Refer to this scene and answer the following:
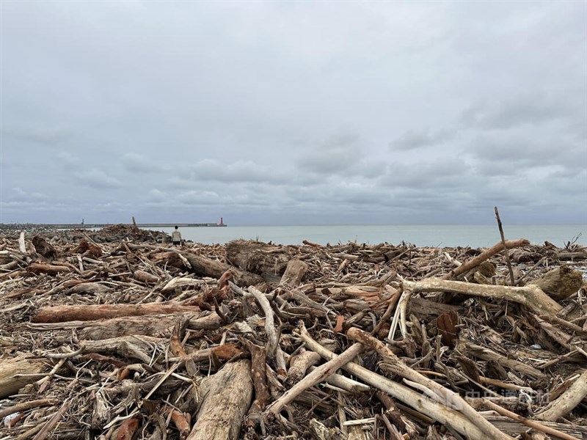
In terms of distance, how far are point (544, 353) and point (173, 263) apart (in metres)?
7.13

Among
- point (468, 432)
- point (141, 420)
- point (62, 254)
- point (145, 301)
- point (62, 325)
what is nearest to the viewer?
point (468, 432)

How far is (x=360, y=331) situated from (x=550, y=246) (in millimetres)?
7856

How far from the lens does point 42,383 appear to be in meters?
3.67

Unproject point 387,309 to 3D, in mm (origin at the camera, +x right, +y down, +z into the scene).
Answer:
(1118, 1074, 4293)

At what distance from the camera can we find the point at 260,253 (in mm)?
7430

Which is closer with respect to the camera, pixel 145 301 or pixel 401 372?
pixel 401 372

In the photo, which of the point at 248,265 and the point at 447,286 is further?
the point at 248,265

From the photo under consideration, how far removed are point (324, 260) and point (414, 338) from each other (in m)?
5.05

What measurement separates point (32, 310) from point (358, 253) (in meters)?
6.97

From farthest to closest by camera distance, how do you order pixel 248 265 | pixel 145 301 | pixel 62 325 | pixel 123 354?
pixel 248 265 → pixel 145 301 → pixel 62 325 → pixel 123 354

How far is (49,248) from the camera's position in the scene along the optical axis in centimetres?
820

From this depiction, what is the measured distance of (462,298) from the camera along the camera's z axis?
4438 millimetres

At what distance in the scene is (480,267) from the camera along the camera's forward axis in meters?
4.65

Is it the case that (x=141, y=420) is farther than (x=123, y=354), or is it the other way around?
(x=123, y=354)

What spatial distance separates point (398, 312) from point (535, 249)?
21.5ft

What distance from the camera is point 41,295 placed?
627 centimetres

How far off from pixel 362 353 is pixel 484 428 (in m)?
1.27

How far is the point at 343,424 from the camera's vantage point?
291 centimetres

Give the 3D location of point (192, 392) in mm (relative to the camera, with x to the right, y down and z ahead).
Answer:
(-918, 1572, 3268)

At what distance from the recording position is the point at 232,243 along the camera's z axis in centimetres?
771

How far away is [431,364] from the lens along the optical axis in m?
3.51

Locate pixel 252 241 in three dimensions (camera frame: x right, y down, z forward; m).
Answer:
(-0.89, 0.47, 7.82)
